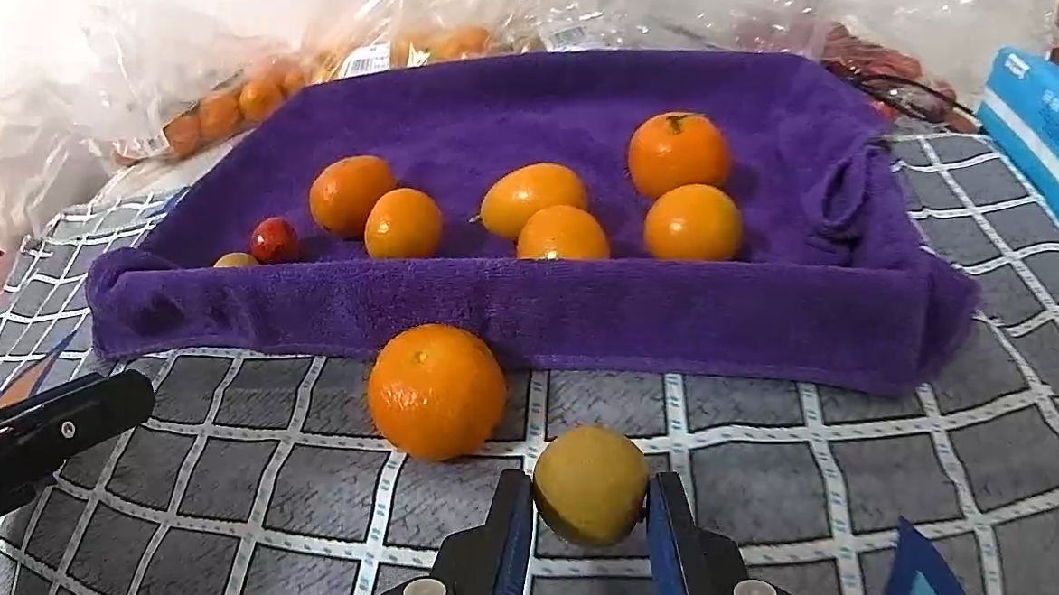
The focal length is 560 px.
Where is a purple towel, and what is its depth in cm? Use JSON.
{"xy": [832, 292], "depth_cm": 14.9}
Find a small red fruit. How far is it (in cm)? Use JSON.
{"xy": [275, 243], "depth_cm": 21.1}
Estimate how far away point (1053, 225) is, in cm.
19.4
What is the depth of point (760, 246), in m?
0.206
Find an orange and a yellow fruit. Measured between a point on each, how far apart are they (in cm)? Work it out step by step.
Orange: pixel (435, 385), depth: about 14.3 cm
Yellow fruit: pixel (591, 475), depth: about 11.3 cm
Difference in the image plane: about 4.4 cm
Depth difference = 14.3 - 11.3 = 3.0 cm
Total distance = sqrt(difference in the image plane^2 + depth difference^2) = sqrt(4.4^2 + 3.0^2) = 5.3 cm
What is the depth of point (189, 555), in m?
0.133
